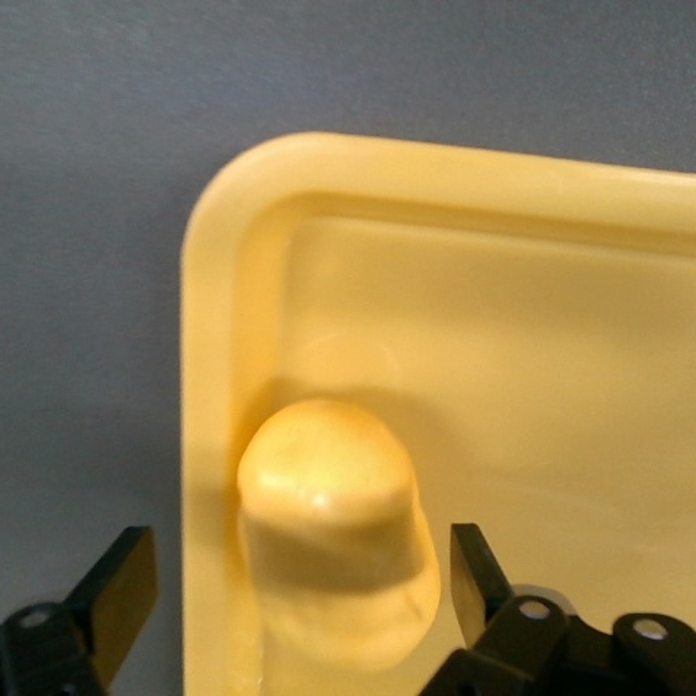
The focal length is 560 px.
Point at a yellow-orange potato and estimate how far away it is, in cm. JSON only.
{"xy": [335, 534], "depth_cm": 15.4}
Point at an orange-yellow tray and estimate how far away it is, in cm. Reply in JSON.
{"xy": [567, 196], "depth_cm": 14.1}
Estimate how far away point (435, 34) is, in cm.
15.3
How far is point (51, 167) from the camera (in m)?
0.17
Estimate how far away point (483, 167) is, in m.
0.14
